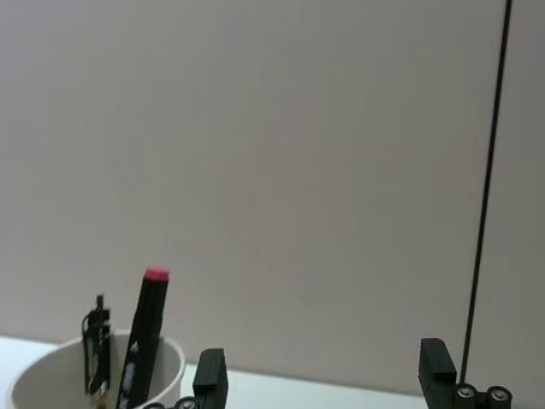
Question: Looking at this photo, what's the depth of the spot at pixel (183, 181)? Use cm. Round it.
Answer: 42 centimetres

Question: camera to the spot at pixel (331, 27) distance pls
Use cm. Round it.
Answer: 34 centimetres

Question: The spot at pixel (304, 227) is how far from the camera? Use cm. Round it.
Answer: 40 centimetres

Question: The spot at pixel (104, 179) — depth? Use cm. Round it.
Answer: 44 centimetres

